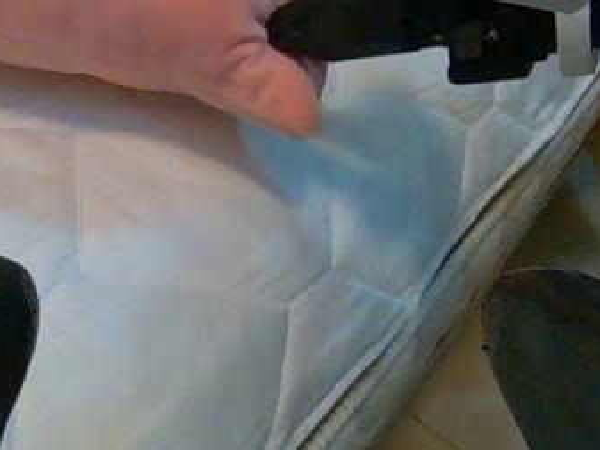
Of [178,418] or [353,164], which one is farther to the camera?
[353,164]

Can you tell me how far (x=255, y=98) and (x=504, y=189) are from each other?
0.794ft

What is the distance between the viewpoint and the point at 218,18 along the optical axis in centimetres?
28.2

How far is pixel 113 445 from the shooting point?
0.252 meters

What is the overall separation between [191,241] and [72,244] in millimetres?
51

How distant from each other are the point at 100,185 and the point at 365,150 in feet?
0.475

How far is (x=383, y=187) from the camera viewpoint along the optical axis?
0.383 metres

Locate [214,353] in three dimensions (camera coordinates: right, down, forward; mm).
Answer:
(-35, 52, 289)

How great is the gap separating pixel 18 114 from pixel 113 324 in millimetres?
118

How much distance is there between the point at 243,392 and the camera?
0.964 ft

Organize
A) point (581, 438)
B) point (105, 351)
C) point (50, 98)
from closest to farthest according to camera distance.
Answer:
point (581, 438) → point (105, 351) → point (50, 98)

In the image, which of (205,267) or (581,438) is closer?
(581,438)

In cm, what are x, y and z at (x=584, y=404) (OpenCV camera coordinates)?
(3.1, 2.0, 8.4)

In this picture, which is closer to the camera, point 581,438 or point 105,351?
point 581,438

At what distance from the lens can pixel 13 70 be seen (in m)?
0.337

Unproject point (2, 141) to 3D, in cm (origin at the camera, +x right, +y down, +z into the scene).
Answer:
(-13.2, -3.7, 30.8)

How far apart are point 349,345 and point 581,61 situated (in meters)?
0.158

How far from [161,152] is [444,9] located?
5.47 inches

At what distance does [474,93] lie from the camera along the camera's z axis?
1.509 feet

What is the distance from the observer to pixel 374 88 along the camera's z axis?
414 mm

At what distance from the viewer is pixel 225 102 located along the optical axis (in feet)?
0.987

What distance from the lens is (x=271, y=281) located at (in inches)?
12.54

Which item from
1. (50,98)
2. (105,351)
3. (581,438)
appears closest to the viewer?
(581,438)
